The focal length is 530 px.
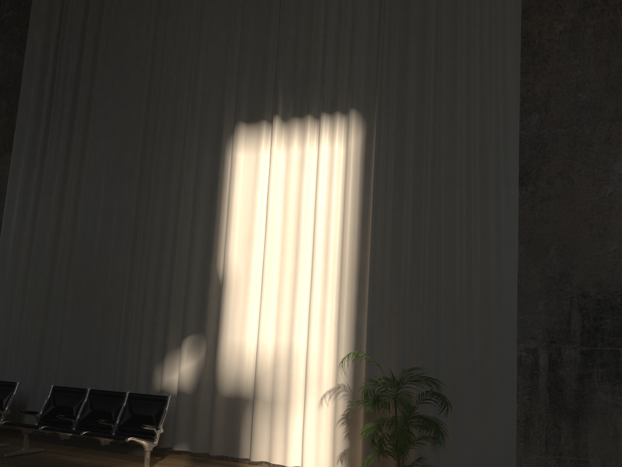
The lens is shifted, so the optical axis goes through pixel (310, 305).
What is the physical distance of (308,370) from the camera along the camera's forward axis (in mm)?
6349

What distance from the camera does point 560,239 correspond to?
18.8 ft

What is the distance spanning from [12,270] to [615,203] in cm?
832

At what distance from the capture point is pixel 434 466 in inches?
226

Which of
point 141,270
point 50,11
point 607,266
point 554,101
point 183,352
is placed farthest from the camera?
point 50,11

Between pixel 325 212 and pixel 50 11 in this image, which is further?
pixel 50 11

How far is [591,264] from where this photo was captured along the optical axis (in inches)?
220

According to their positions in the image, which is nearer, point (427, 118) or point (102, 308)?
point (427, 118)

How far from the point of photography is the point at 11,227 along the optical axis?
8.49 m

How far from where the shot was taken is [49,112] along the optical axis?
27.9ft

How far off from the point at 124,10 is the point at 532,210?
22.1ft

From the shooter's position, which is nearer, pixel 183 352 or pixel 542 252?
pixel 542 252

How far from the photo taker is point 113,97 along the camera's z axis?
8026 mm

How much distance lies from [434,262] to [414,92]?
2.10 m

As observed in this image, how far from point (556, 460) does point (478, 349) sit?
1.35 m

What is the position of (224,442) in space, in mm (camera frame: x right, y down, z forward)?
(-1085, 1718, 6690)

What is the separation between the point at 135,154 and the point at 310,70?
2.84 meters

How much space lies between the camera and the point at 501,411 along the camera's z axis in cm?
559

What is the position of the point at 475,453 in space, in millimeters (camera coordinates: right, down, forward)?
(1736, 1564, 5640)

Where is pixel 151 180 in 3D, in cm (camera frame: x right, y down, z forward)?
(-227, -178, 761)

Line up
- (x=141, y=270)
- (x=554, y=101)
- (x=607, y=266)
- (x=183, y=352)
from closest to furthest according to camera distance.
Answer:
(x=607, y=266)
(x=554, y=101)
(x=183, y=352)
(x=141, y=270)

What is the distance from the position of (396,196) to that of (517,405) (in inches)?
106

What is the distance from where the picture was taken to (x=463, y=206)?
5985mm
